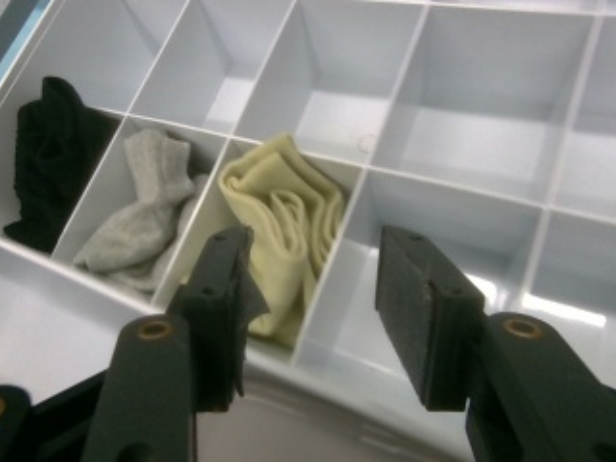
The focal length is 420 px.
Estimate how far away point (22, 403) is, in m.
0.057
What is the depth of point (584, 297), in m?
0.169
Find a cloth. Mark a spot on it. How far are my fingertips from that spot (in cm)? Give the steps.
Where the fingertips would meet: at (309, 255), depth: about 11.2 cm
Cloth: at (66, 131), depth: about 19.5 cm
Ahead = object depth - fingertip depth = 19.5 - 11.2 = 8.3 cm
Right of the fingertips: about -10.7 cm
Down from the fingertips: about -5.3 cm
Distance = sqrt(ahead^2 + right^2 + down^2) = sqrt(8.3^2 + (-10.7)^2 + (-5.3)^2) = 14.5 cm
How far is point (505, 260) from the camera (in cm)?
18.0
